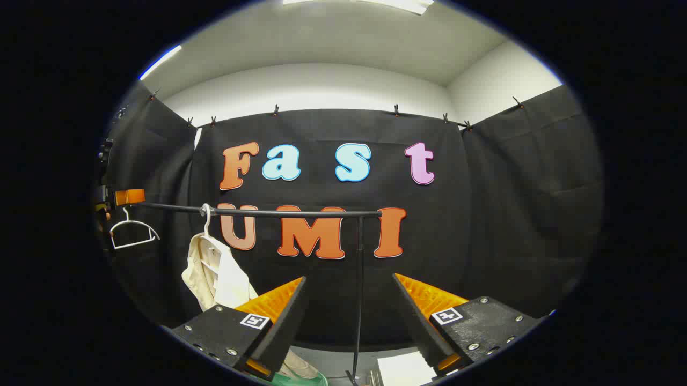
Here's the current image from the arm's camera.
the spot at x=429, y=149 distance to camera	101 centimeters
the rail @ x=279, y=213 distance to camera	41 centimeters
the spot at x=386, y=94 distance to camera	177 centimeters
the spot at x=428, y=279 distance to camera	90 centimeters
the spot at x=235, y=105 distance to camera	137 centimeters
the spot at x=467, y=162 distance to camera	101 centimeters
